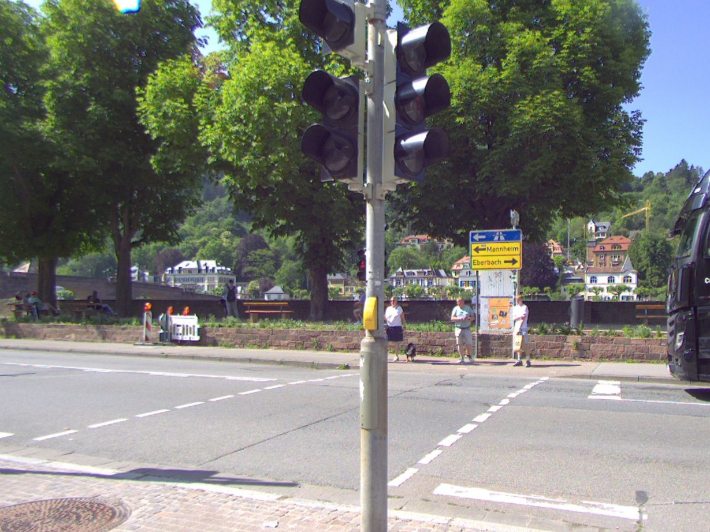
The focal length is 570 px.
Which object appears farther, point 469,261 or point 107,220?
point 107,220

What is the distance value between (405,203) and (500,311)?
6.57 meters

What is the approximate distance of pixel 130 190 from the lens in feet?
106

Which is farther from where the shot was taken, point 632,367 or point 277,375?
point 632,367

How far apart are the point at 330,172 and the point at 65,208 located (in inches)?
1316

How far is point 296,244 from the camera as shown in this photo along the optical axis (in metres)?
24.8

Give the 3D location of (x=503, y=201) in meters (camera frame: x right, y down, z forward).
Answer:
(5.82, -2.43, 21.93)

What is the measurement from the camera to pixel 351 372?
12.4 meters

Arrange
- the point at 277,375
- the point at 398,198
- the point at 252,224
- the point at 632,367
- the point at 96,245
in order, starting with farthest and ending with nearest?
the point at 96,245, the point at 252,224, the point at 398,198, the point at 632,367, the point at 277,375

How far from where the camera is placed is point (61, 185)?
35.7 m

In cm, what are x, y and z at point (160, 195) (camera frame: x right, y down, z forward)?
(-1031, -361, 3184)

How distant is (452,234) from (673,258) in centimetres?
1243

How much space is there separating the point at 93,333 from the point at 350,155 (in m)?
22.4

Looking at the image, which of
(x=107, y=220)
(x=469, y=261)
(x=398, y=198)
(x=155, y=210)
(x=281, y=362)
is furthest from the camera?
(x=155, y=210)

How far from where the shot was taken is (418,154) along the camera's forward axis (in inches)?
128

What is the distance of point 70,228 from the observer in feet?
102

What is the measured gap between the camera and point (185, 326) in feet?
68.1

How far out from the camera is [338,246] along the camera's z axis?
26.8 m

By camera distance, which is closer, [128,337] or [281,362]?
[281,362]

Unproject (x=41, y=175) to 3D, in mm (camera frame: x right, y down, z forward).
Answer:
(-15273, -4208, 29797)

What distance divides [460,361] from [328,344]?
17.1 ft

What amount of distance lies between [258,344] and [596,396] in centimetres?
1291

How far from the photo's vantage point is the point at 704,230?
8847 millimetres
